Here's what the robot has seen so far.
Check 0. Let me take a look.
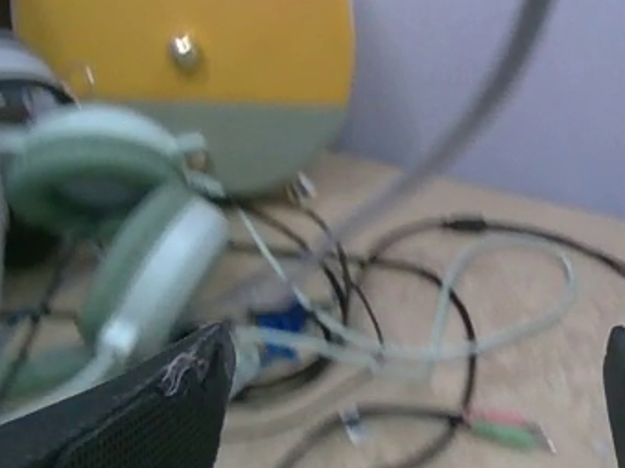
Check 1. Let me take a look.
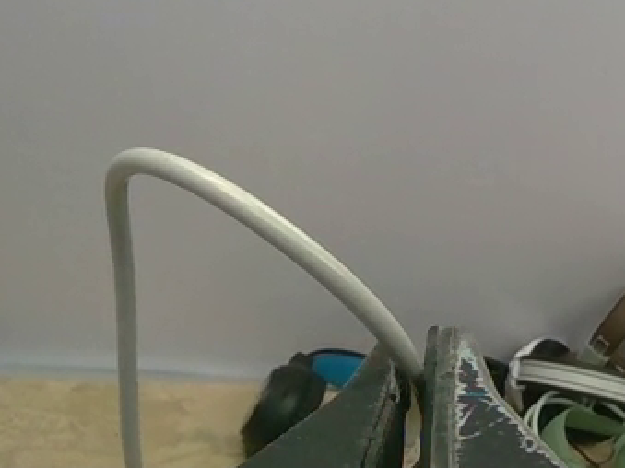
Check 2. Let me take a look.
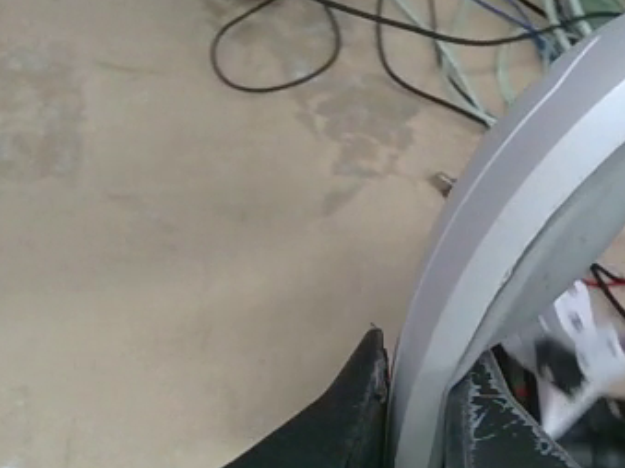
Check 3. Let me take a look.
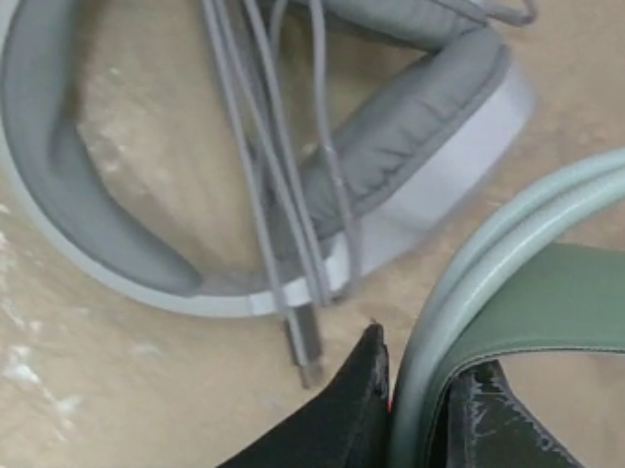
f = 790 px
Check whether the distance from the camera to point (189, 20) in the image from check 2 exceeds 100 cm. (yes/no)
no
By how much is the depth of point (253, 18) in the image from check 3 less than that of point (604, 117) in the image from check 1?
53.6 cm
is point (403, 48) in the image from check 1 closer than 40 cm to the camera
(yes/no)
no
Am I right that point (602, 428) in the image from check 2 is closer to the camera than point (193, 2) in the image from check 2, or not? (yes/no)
yes
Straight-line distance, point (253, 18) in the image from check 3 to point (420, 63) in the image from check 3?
about 6.7 cm
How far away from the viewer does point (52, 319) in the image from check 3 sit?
about 36.2 cm
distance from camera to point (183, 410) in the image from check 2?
about 48.7 cm
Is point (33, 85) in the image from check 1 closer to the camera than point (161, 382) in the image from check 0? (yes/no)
no
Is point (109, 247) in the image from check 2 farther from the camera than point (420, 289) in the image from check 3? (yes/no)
yes
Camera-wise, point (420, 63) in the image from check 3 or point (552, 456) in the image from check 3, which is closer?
point (552, 456) in the image from check 3
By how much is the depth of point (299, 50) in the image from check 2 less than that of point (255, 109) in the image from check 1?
22.3 cm
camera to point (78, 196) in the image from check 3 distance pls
about 32.6 cm
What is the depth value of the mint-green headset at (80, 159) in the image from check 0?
about 44.1 cm
